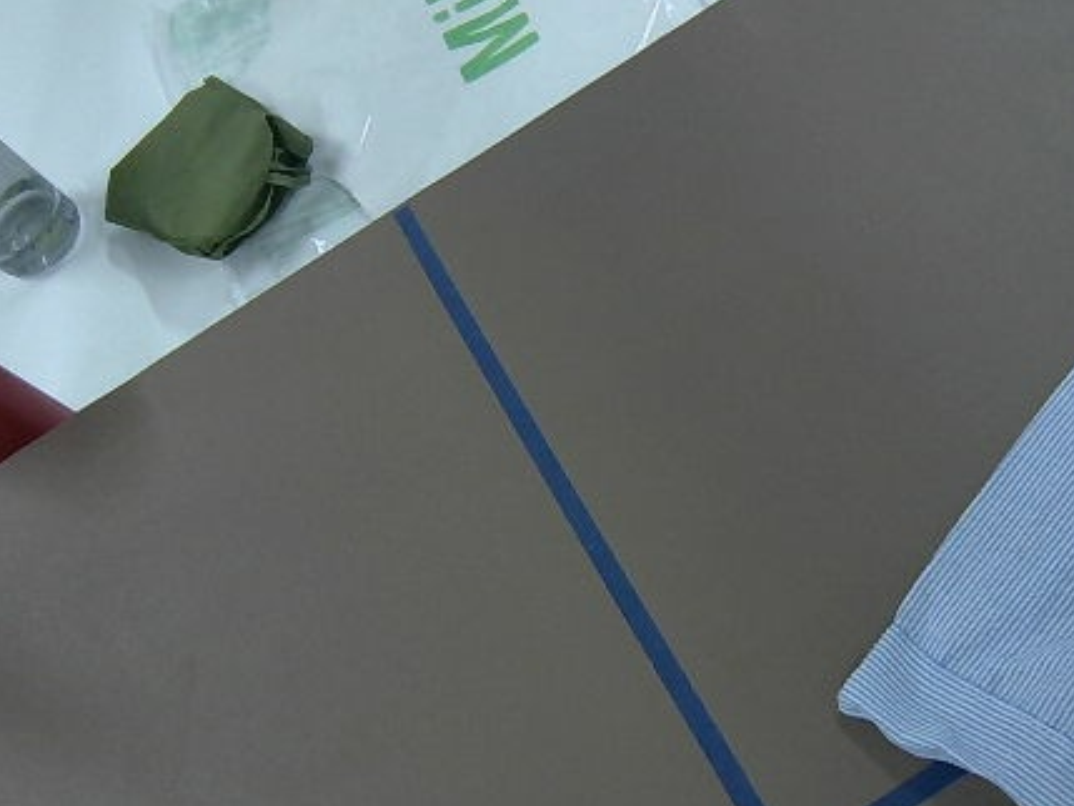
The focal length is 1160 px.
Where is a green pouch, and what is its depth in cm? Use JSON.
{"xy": [201, 161], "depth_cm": 75.5}
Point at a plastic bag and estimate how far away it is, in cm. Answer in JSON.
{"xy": [451, 1], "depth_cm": 82.0}
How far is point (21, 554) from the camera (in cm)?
58.5
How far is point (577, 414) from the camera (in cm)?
54.5
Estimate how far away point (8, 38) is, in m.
0.916
